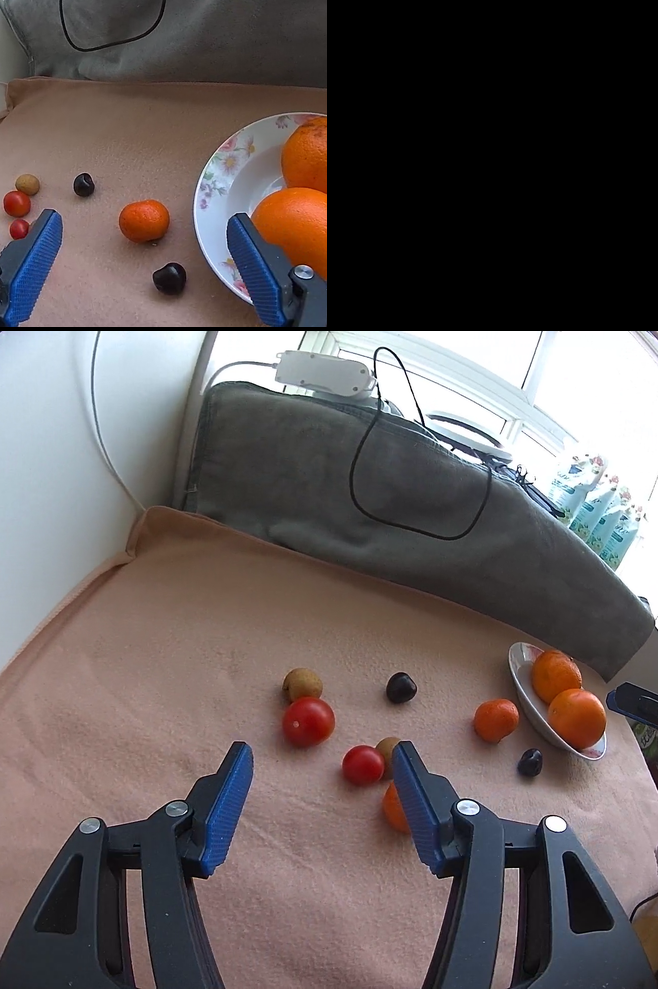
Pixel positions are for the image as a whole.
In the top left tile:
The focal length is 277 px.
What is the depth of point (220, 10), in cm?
24.3
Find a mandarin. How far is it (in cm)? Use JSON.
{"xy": [144, 227], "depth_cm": 20.9}
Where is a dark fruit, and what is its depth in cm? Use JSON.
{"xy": [169, 278], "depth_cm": 18.3}
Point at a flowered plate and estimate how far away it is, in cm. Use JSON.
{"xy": [208, 183], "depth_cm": 21.9}
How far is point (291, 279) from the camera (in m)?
0.066
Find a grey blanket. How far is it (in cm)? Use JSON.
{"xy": [275, 18], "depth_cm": 22.2}
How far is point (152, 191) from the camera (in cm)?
26.8
